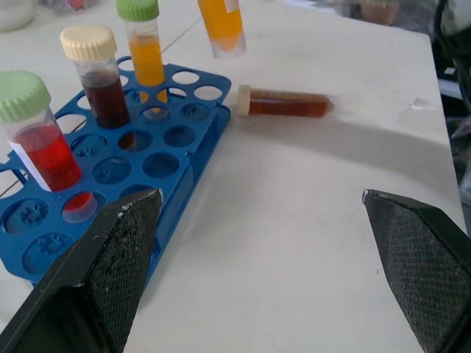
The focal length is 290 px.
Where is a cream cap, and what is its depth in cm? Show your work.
Location: (85, 42)
Edge pixels: (62, 42), (115, 42)
Size in the image = 115 − 62 = 53 px
Physical size ≈ 3.4 cm
Depth = focal length × physical size ÷ size in the image = 290 × 3.4 ÷ 53 = 18.6 cm
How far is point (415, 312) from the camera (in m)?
0.073
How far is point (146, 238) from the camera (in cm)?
8.5
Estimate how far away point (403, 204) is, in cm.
7.8
